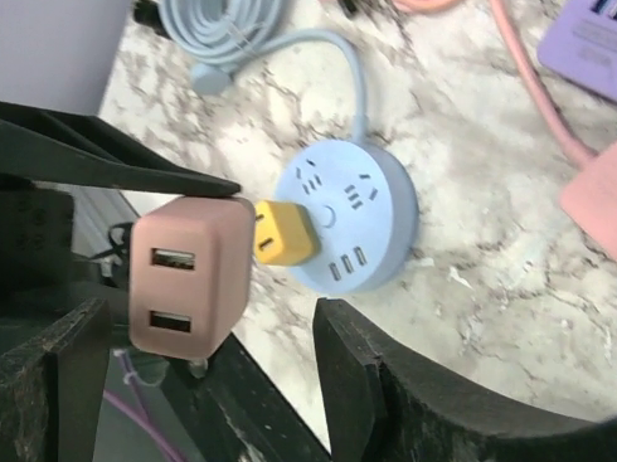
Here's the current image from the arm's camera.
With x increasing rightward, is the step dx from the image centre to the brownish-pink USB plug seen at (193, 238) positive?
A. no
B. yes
A. no
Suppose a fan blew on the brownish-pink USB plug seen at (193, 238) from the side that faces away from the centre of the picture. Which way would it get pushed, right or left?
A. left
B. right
B. right
